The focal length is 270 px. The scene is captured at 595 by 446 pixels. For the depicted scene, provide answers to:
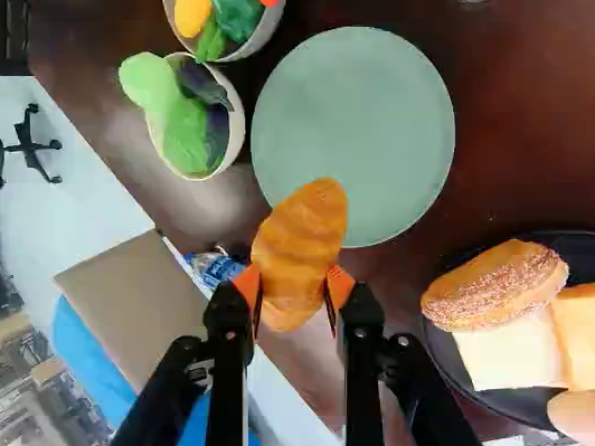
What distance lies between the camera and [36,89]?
197.1cm

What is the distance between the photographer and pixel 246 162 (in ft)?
1.38

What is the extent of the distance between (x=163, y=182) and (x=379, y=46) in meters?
0.43

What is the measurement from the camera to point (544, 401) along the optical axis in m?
0.32

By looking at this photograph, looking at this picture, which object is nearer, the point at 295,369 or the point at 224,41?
the point at 224,41

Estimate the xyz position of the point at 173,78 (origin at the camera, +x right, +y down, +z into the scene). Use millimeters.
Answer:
(-158, -184, 348)

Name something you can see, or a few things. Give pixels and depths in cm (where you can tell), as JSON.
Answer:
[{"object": "black plate", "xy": [500, 400], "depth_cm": 33.4}, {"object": "croissant", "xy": [302, 244]}, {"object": "green plate", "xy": [355, 130], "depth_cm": 33.2}, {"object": "table", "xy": [550, 119], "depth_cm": 25.4}]

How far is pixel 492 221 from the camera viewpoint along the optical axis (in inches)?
11.72

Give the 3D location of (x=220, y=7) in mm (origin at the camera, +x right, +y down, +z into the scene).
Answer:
(-82, -231, 292)

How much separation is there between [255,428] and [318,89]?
2.43 m

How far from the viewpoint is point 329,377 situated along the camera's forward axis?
1.562ft

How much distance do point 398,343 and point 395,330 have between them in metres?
0.30

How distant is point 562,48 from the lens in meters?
0.24

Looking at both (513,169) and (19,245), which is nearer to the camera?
(513,169)

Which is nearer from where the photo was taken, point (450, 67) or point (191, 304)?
point (450, 67)

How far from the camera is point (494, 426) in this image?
0.36 m

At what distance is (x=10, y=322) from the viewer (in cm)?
411.9

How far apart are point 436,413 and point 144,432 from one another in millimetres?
101
